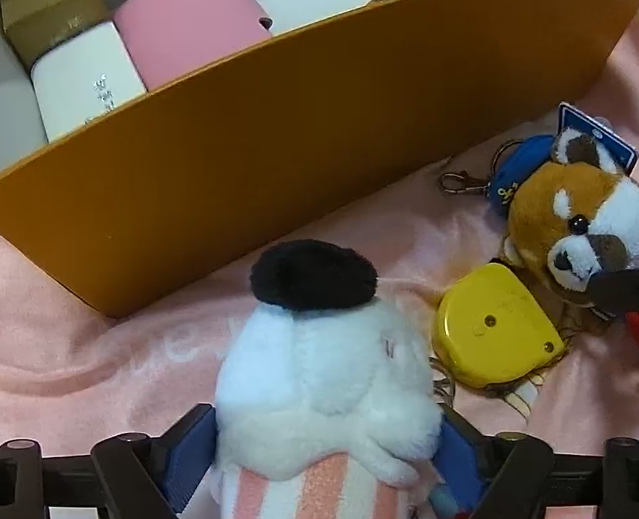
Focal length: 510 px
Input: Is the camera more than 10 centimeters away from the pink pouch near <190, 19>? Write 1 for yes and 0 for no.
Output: 1
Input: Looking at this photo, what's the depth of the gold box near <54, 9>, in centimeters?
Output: ~22.6 centimeters.
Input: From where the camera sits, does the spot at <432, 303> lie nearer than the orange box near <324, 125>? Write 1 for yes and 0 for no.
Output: 0
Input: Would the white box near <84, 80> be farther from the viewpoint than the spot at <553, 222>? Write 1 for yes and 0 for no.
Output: 1
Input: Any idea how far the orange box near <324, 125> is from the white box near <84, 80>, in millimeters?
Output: ~146 millimeters.
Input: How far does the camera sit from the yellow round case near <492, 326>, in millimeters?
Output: ~210 millimeters.
